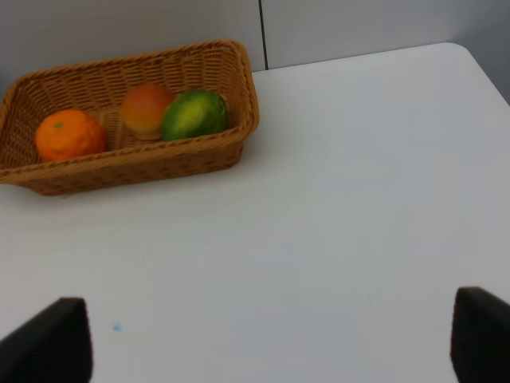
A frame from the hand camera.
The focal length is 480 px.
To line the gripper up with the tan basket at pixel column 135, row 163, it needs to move 12.3 cm left.
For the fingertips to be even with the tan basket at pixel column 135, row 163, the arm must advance 35.9 cm.
